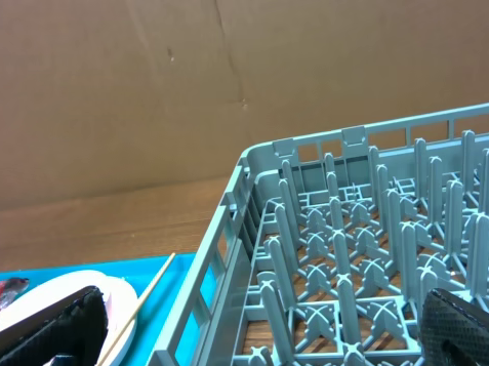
Euclidean distance to the grey dish rack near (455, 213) from fingertips: 27.2 centimetres.
the chopstick lateral side vs the fingertips: Left.
TCP to the chopstick along tool axis: 22.5 centimetres.
